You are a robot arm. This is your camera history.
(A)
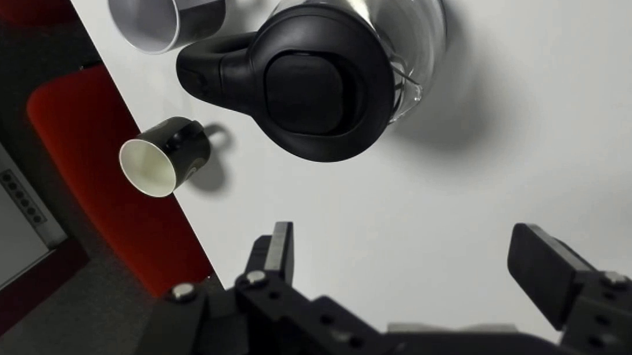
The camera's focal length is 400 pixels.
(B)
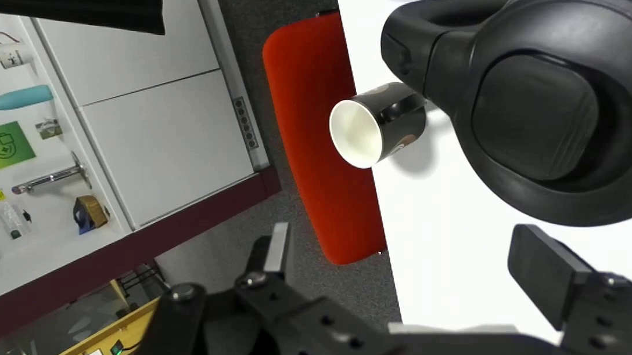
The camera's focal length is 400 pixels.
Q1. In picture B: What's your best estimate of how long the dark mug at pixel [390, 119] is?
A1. 5 in.

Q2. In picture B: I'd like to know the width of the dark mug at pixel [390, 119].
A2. 3 in.

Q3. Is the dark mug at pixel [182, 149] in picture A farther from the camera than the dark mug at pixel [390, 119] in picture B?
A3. Yes.

